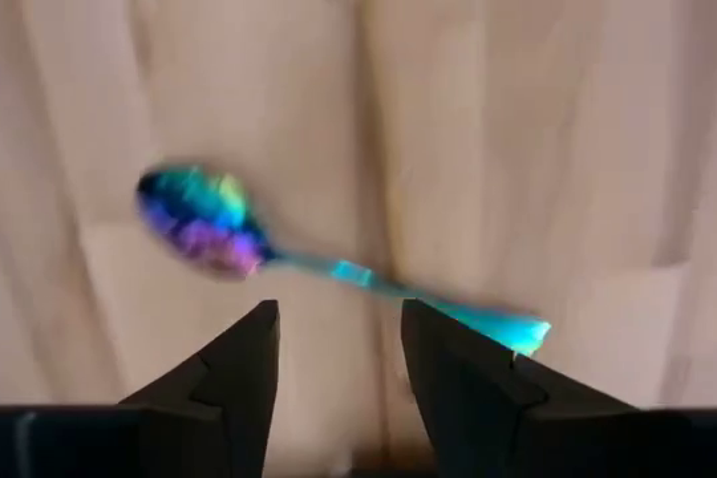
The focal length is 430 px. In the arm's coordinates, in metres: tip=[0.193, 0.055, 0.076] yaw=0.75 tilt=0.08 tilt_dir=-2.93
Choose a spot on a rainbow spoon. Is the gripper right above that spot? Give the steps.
Rainbow spoon: pixel (323, 264)
Spot straight below the gripper: (343, 221)
Gap right in the image ~ -0.009 m
Gap up in the image ~ -0.020 m
Image right, in the arm's axes = (cos(yaw), sin(yaw)) = (cos(0.75), sin(0.75)) = (0.732, 0.682)
Image up, in the arm's axes = (-sin(yaw), cos(yaw)) = (-0.682, 0.732)
Move = gap right * image right + gap up * image up = -0.009 * (0.732, 0.682) + (-0.020) * (-0.682, 0.732) = (0.007, -0.021) m
Target = tip + move = (0.193, 0.055) + (0.007, -0.021) = (0.200, 0.034) m
Length of the move = sqrt(0.007**2 + (-0.021)**2) = 0.022 m
Lined up (within 0.02 m)? 0.022 >= 0.02, so no
